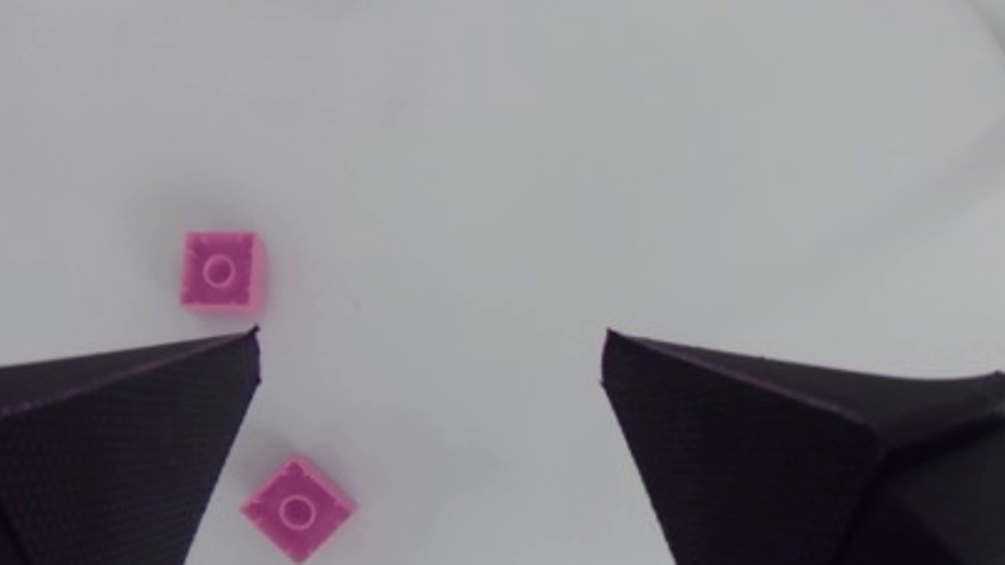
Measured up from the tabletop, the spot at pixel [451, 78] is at zero centimetres.
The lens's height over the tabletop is twenty-three centimetres.
